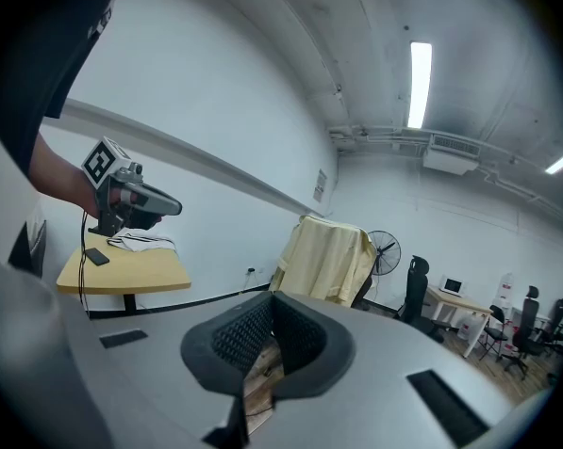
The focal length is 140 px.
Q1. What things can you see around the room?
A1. I can see a wooden-topped table with a striped cloth and a dark flat object, a large fan, something draped in pale yellow cloth, office chairs, a desk, and a person's arm with a hand-held device.

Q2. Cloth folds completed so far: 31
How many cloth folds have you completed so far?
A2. 31 folds

Q3. What distance separates the spot at (363, 293) from the camera?
A3. 0.63m.

Q4. From where the camera sits, does the point at (329, 260) lie nearer than the spot at (258, 182)?
A4. Yes.

Q5. What depth would a depth sensor at the camera report for the spot at (302, 197)?
A5. 2.20m.

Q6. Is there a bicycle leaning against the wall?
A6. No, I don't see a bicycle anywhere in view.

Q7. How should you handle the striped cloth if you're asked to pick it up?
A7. Pinch a loose fold of the fabric gently and lift it slowly so it doesn't drag other things along.

